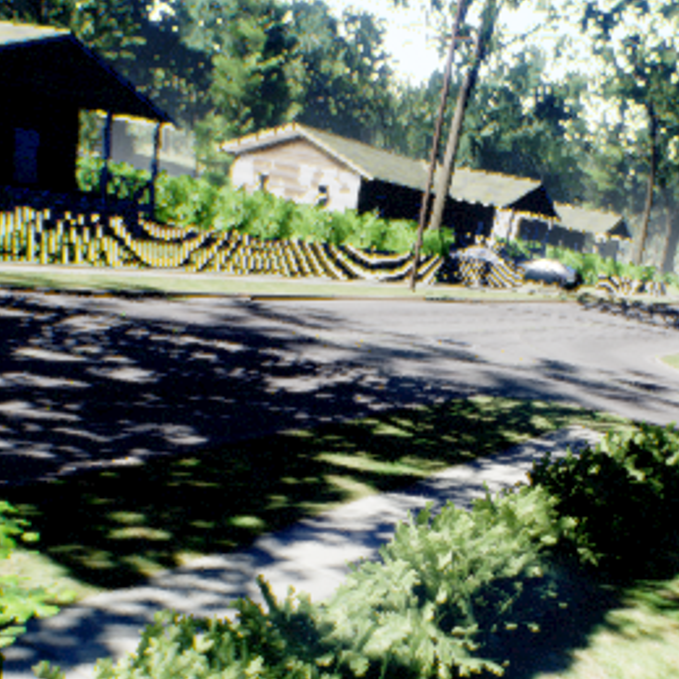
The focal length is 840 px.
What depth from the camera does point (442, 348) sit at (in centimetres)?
2022

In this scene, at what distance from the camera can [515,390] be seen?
646 inches

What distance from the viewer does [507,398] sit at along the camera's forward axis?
49.4 ft

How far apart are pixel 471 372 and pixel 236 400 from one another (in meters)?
6.87

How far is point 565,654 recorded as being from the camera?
5998mm

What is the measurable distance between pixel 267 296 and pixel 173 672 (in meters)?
20.4

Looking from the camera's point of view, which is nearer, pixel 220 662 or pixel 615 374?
pixel 220 662

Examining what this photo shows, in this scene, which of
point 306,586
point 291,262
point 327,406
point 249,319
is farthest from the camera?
point 291,262

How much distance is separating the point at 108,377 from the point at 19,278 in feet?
25.9

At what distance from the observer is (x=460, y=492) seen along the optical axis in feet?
30.4

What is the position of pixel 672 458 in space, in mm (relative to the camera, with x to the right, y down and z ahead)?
(4305, 1518, 10208)

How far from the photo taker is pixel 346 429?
11182 millimetres

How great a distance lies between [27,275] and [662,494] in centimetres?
1529

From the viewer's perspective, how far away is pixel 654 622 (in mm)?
6737

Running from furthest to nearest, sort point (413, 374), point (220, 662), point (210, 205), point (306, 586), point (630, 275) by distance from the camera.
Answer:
point (630, 275) > point (210, 205) > point (413, 374) > point (306, 586) > point (220, 662)

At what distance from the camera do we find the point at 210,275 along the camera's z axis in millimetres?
26009

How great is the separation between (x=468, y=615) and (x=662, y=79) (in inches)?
2610

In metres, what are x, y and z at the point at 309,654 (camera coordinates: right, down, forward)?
(-0.16, 1.66, 4.29)

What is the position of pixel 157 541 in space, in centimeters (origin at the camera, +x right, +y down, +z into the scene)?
(-144, 166, 688)

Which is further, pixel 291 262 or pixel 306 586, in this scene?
pixel 291 262

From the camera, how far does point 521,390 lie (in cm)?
1650

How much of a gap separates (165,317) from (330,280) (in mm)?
13417

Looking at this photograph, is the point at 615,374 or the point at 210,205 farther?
the point at 210,205
